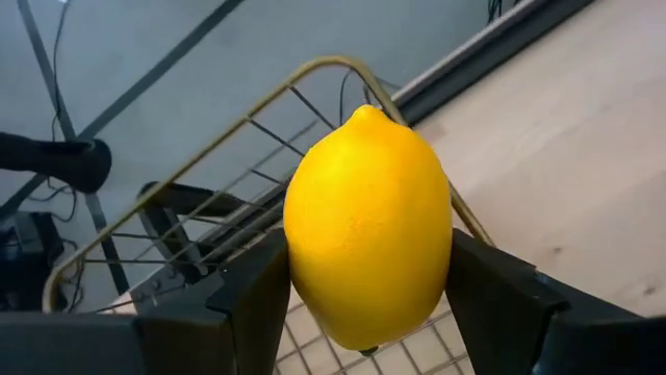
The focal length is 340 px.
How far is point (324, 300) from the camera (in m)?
0.089
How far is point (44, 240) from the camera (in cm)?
146.1
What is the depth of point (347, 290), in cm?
8.5
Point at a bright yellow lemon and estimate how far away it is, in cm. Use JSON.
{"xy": [366, 224], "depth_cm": 8.2}
